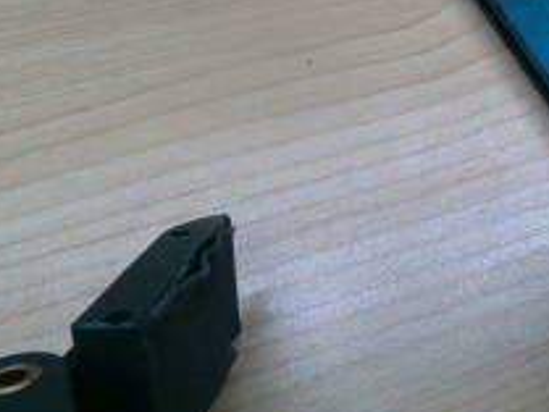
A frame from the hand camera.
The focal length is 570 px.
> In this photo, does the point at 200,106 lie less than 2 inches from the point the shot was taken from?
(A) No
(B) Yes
A
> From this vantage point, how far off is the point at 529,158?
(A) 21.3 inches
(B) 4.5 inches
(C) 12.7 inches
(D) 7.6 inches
B
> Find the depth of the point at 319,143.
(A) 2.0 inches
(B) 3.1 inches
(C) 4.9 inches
C
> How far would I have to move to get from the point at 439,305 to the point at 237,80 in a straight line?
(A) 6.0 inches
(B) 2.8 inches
B
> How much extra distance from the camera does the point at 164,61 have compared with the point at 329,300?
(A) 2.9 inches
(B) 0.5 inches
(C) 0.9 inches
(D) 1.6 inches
D
